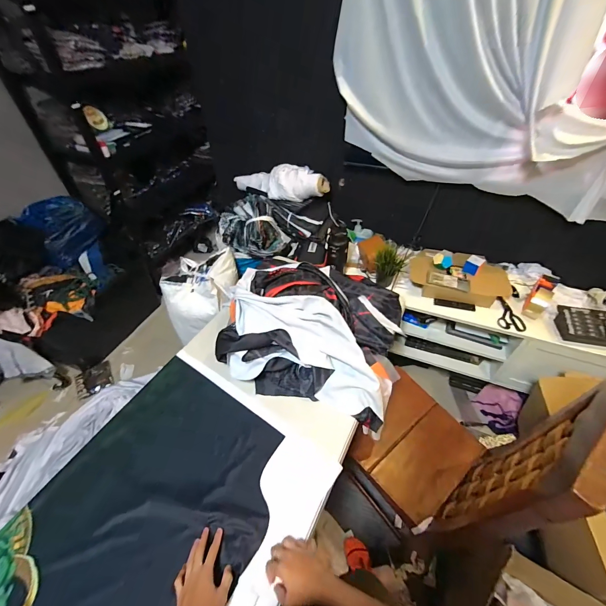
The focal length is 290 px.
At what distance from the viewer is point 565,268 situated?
3.953 feet

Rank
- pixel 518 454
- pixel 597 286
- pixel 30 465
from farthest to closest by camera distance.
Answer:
pixel 30 465, pixel 597 286, pixel 518 454

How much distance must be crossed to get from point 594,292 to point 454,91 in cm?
96.5

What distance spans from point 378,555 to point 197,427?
970 mm

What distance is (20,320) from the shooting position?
5.010 feet

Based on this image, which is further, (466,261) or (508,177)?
(466,261)

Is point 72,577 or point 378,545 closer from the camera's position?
point 72,577

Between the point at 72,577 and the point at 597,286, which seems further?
the point at 597,286

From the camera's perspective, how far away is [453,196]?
1.176 m

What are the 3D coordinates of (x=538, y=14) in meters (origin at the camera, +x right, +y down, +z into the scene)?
(0.606, -0.744, 0.752)

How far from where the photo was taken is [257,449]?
761 mm

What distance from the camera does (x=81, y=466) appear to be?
733 mm

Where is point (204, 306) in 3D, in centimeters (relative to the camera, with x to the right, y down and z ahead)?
(-42.5, 1.6, 126.9)

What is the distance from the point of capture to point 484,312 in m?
1.185

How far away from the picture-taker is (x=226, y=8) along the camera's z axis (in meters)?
1.786

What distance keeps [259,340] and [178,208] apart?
1720 millimetres

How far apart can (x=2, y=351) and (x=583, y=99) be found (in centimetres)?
256.8

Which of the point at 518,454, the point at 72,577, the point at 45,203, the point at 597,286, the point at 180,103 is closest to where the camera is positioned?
the point at 72,577

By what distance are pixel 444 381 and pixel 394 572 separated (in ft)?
3.075

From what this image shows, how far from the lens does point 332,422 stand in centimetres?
81.5

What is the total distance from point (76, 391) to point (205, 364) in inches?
49.39

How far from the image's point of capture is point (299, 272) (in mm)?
971

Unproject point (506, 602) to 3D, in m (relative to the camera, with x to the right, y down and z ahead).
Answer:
(0.602, 0.887, 0.887)
